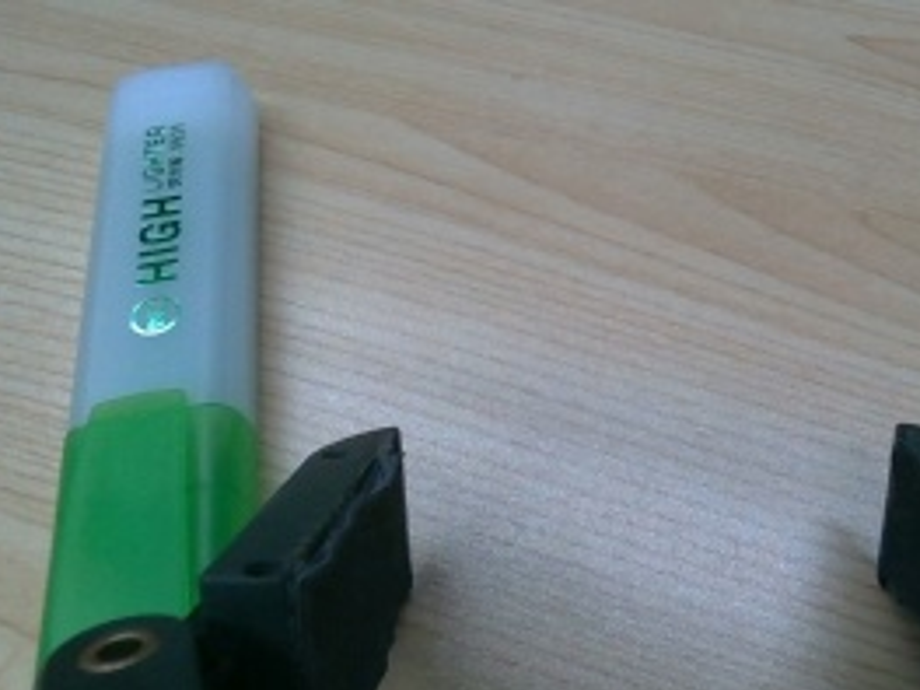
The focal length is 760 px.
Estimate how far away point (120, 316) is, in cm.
11.4
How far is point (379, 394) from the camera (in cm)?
12.4
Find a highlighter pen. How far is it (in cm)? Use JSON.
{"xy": [155, 502], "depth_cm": 9.8}
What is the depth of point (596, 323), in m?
0.131
